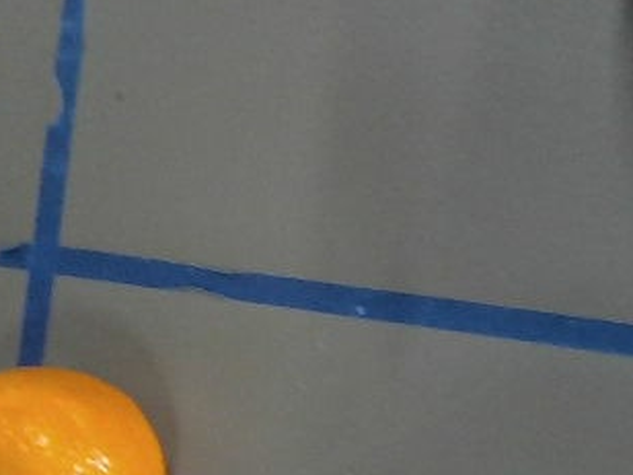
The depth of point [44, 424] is 30.3 cm.
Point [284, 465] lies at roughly 32.8 cm from the camera.
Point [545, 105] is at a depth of 31.1 cm.
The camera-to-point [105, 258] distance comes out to 35.2 cm.
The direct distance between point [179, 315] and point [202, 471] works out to 5.6 cm.
